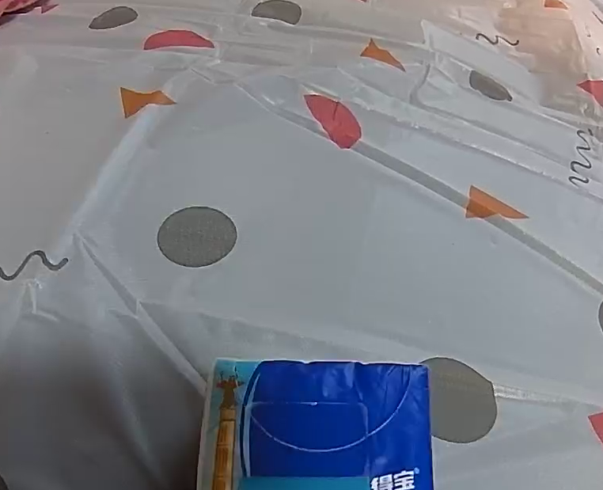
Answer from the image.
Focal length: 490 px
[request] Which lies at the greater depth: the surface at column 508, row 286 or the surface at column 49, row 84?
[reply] the surface at column 49, row 84
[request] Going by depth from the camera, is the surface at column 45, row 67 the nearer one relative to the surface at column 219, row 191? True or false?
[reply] false
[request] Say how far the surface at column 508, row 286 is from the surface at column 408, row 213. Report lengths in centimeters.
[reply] 4.9 cm
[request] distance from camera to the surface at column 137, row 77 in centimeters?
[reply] 22.9 cm
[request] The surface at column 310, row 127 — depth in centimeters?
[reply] 21.9 cm
